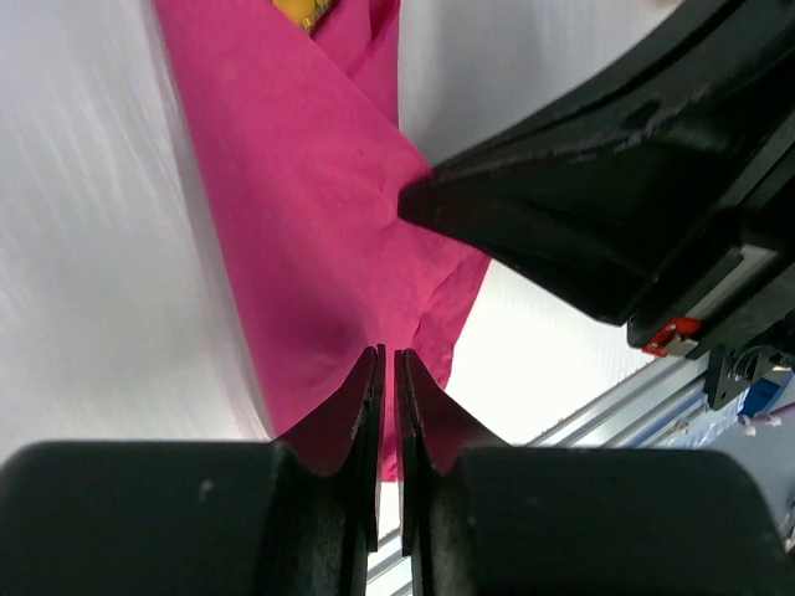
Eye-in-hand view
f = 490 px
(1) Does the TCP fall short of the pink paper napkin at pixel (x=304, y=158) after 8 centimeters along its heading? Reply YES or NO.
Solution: NO
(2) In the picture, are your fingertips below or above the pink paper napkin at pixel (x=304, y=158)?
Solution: below
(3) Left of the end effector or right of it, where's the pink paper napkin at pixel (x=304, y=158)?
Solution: left
